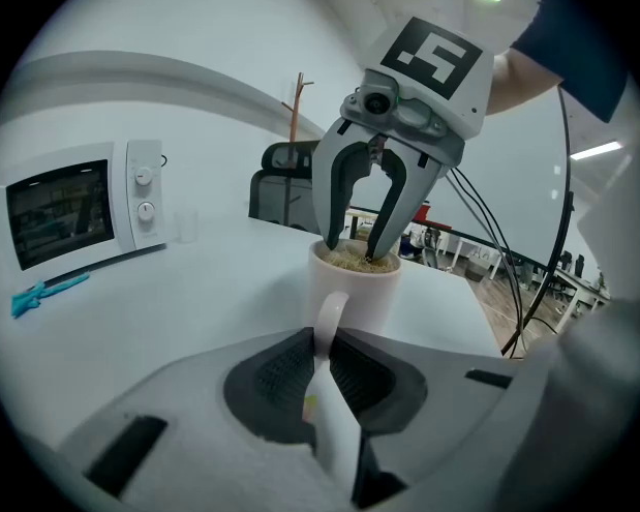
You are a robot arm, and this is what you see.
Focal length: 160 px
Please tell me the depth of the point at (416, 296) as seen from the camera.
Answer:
The point at (416, 296) lies at roughly 24.0 cm from the camera.
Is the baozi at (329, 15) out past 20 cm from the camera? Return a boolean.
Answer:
The camera can't see the baozi from here.
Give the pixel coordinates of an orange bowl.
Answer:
This photo doesn't show any orange bowl.
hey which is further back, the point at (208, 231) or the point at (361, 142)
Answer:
Of the point at (208, 231) and the point at (361, 142), the more remote from the camera is the point at (208, 231).
